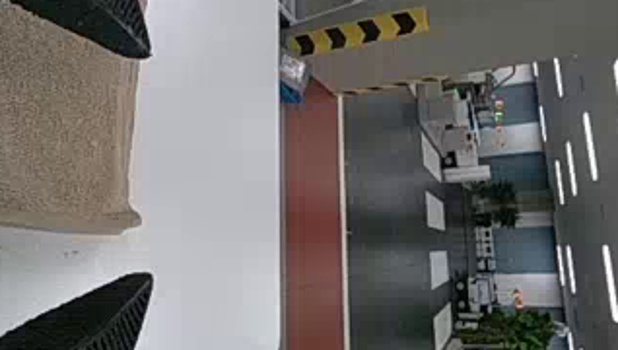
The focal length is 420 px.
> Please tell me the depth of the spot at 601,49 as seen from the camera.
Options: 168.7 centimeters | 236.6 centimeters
236.6 centimeters
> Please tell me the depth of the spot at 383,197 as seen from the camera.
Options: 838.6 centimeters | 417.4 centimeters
417.4 centimeters
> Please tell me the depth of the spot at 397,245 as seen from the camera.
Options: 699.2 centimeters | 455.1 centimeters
455.1 centimeters
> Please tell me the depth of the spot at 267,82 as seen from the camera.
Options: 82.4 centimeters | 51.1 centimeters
51.1 centimeters
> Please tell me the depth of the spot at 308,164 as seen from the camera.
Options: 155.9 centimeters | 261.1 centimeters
261.1 centimeters
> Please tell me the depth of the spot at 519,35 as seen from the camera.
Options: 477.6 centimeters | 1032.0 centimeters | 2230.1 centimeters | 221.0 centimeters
221.0 centimeters
